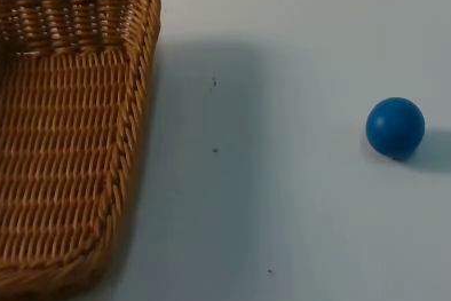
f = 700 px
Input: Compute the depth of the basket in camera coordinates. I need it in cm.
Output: It's roughly 54.5 centimetres from the lens.
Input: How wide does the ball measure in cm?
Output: Best guess: 4.3 centimetres.
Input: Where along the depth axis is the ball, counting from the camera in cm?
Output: Roughly 49.6 centimetres from the viewpoint.
